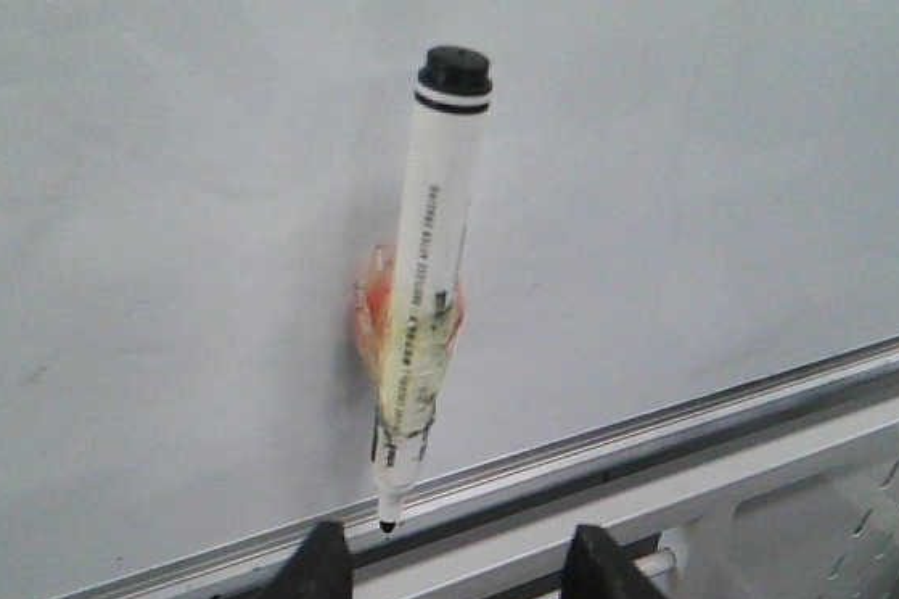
### What's the white marker at <452, 89>'s width, in centimetres? Leave out the unit.
1.5

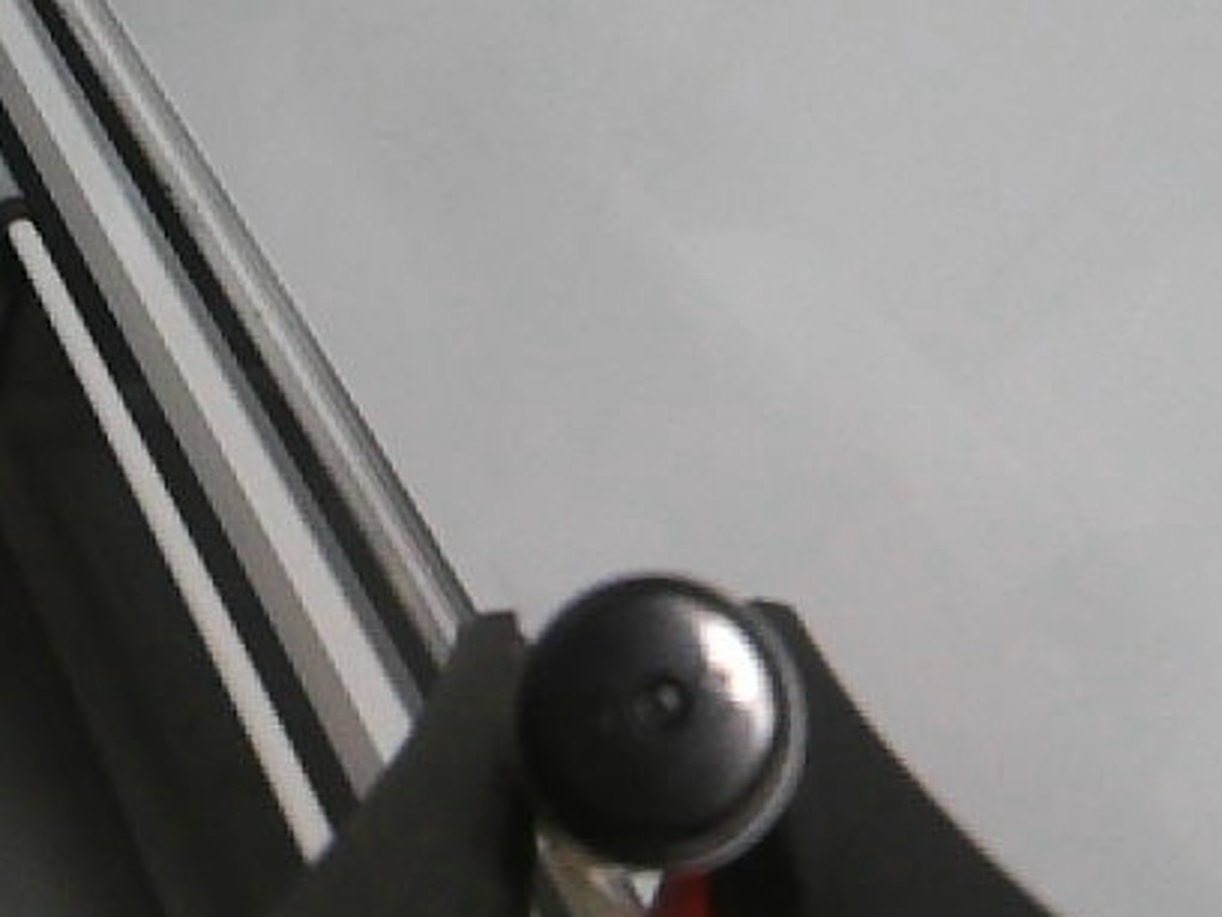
### What's the black cap at <663, 714>'s width, in centimetres? Leave out the unit.
1.6

